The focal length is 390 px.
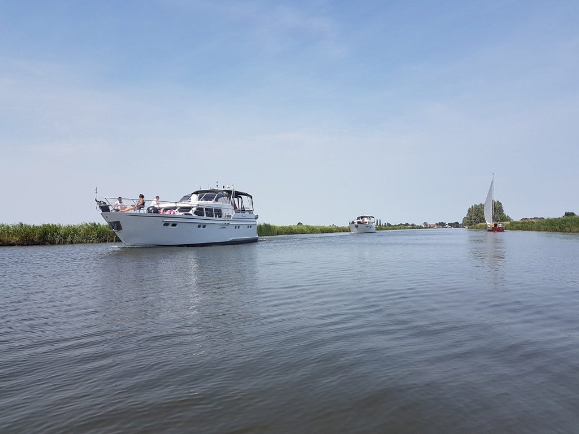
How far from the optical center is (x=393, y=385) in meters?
4.71

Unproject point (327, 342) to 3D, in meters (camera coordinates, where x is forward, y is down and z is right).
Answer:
(6.54, 2.12, 0.64)

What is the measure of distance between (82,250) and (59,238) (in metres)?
12.8

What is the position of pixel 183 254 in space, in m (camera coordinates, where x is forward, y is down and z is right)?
(27.55, 2.68, -7.55)

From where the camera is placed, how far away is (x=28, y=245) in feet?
126

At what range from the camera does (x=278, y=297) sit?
11.0m

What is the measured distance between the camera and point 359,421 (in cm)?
389

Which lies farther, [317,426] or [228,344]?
[228,344]

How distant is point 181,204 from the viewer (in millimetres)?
35719

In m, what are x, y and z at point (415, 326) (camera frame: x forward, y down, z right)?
(7.51, 2.13, 2.46)

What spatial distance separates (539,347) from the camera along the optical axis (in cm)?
613

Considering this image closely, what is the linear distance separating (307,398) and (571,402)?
2.88m

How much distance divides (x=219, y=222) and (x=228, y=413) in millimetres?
35767

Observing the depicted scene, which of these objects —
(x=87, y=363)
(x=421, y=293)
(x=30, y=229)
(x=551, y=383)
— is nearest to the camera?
(x=551, y=383)

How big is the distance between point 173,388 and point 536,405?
13.5ft

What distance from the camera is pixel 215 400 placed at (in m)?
4.38

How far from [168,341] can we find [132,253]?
912 inches

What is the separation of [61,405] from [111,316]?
470 centimetres

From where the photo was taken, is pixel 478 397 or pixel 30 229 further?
pixel 30 229

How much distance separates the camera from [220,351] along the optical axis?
6.17 m

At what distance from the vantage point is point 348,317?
8336 millimetres

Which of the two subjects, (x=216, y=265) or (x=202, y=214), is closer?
(x=216, y=265)

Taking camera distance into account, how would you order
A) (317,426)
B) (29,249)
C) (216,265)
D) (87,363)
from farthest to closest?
(29,249), (216,265), (87,363), (317,426)
